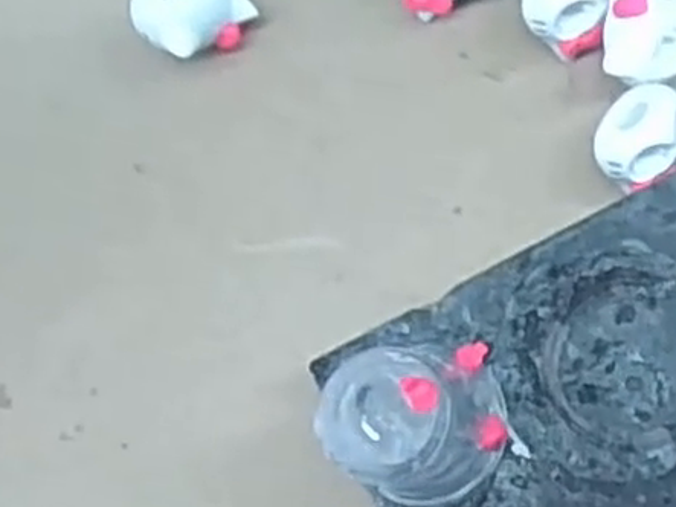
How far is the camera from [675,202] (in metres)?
0.238

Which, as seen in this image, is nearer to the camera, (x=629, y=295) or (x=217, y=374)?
(x=629, y=295)

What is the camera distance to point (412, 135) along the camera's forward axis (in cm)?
27.9

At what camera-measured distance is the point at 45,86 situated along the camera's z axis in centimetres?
30.7

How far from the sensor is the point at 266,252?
0.924 ft

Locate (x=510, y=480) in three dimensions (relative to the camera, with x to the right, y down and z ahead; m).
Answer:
(0.039, 0.051, 0.235)

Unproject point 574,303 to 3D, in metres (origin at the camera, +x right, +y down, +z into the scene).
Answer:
(0.054, 0.011, 0.240)

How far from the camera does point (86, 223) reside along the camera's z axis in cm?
29.1

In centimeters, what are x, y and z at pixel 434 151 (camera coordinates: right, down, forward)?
(2.6, -2.6, 27.6)

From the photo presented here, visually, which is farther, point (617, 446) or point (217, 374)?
point (217, 374)

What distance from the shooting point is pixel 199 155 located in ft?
0.955

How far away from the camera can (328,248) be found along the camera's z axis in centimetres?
27.7

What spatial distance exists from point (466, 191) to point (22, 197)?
11.3 cm

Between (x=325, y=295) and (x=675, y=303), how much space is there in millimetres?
88

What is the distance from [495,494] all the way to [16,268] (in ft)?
0.444

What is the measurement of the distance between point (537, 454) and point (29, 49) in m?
0.174

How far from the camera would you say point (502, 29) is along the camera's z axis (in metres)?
0.280

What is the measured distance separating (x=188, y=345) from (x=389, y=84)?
84mm

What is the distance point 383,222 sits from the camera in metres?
0.275

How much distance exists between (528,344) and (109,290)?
108 mm
